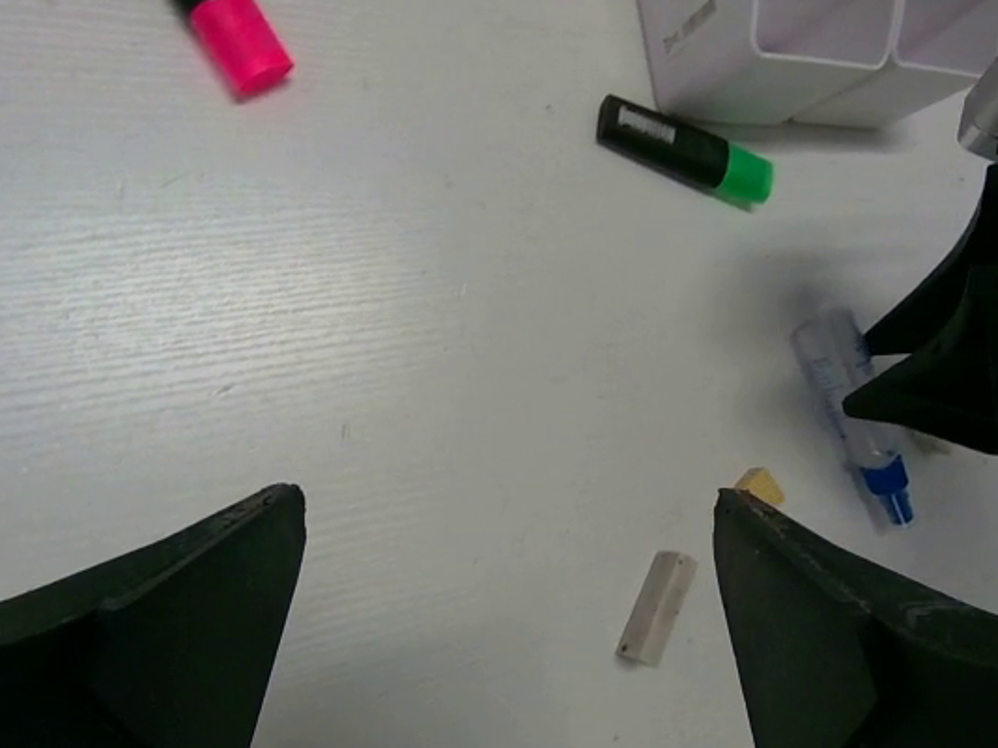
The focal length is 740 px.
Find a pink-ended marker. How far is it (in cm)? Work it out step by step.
Location: (223, 15)
Endpoints: (197, 35), (252, 1)
Size in the image = √((252 − 197)² + (35 − 1)²) = 65 px
Real size ≈ 2.5 cm
Depth = focal length × real size ÷ size in the image = 740 × 2.5 ÷ 65 = 28.5 cm
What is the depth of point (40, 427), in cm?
25.4
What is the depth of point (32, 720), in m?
0.07
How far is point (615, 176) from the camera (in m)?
0.38
